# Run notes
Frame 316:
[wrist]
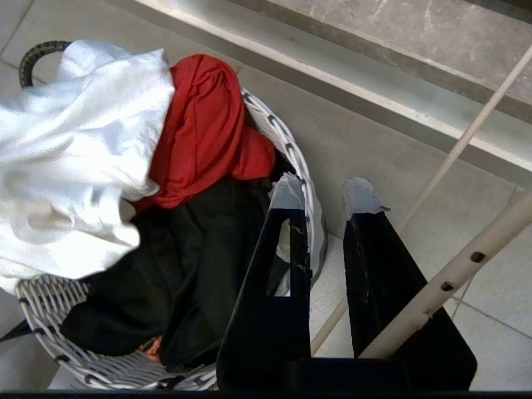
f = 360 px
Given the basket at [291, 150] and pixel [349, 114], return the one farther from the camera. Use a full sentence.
Of the basket at [291, 150] and pixel [349, 114], the one farther from the camera is pixel [349, 114].
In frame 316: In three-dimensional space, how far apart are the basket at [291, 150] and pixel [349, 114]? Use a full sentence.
The vector from the basket at [291, 150] to pixel [349, 114] has a length of 39.3 cm.
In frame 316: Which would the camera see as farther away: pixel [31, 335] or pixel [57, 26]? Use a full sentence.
Of pixel [31, 335] and pixel [57, 26], the one sitting further away is pixel [57, 26].
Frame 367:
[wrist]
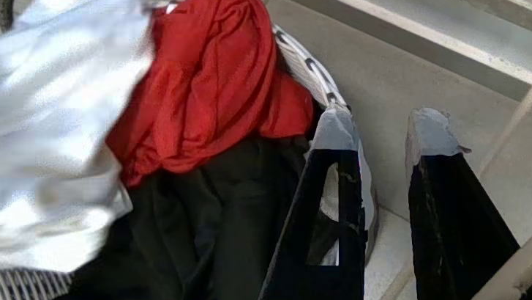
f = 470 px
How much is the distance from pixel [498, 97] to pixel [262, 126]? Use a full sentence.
The distance of pixel [498, 97] from pixel [262, 126] is about 42.3 cm.
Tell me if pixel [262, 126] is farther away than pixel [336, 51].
No.
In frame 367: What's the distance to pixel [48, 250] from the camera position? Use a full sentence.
From where the picture was taken, pixel [48, 250] is about 39.6 cm away.
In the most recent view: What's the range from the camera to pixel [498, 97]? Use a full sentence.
From the lens, pixel [498, 97] is about 67.0 cm away.
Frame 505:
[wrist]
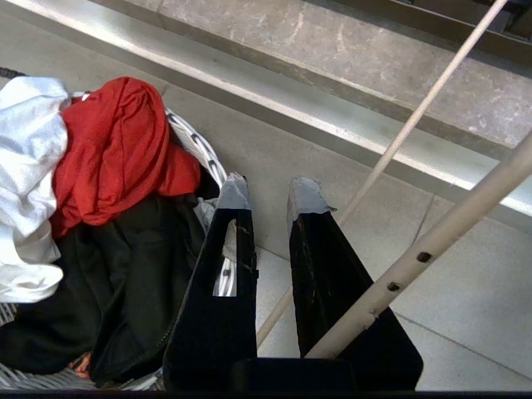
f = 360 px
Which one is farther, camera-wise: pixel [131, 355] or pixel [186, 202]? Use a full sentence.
Of pixel [131, 355] and pixel [186, 202], the one with the larger depth is pixel [186, 202].
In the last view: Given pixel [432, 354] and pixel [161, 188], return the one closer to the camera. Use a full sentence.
Between pixel [432, 354] and pixel [161, 188], the lens is nearest to pixel [161, 188].
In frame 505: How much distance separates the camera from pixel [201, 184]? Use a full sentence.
The photo places pixel [201, 184] at a depth of 47.9 cm.
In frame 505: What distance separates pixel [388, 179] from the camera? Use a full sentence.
The photo places pixel [388, 179] at a depth of 71.6 cm.
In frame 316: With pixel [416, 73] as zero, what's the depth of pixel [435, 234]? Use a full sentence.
Along the depth axis, pixel [435, 234] lies beyond pixel [416, 73] by 19.6 cm.
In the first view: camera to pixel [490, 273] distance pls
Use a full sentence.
Pixel [490, 273] appears at a camera distance of 60.6 cm.
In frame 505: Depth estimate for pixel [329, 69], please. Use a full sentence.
The depth of pixel [329, 69] is 46.6 cm.
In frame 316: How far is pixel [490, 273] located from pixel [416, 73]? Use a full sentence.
The 3D distance between pixel [490, 273] and pixel [416, 73] comes to 39.4 cm.
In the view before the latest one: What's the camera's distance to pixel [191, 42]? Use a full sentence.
From the lens, pixel [191, 42] is about 39.6 cm away.
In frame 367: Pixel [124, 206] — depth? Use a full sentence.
The range from the camera to pixel [124, 206] is 42.0 cm.
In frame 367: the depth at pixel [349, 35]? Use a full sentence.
The distance from the camera to pixel [349, 35] is 76.2 cm.
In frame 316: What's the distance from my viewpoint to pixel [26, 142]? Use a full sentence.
The distance between the camera and pixel [26, 142] comes out to 34.8 cm.
